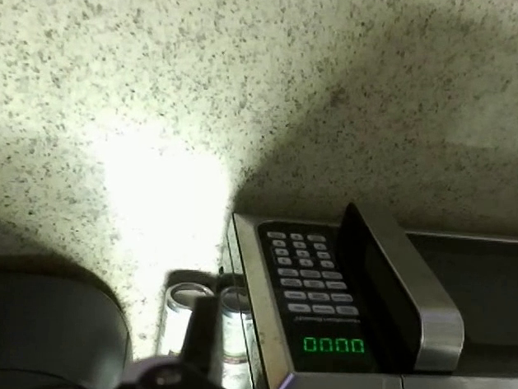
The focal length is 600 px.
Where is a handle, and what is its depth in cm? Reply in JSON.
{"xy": [417, 320], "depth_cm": 41.2}
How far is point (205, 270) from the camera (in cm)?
65.0
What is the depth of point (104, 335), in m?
0.58
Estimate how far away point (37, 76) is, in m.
0.52
